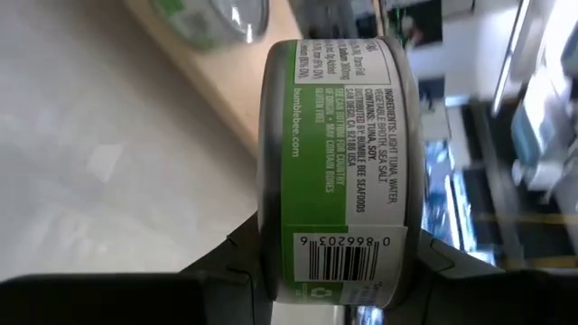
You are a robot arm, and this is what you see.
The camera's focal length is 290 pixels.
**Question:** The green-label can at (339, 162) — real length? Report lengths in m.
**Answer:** 0.072 metres

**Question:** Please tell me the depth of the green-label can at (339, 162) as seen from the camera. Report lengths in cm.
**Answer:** 6.5 centimetres

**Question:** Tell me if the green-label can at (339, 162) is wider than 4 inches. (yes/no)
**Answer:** No

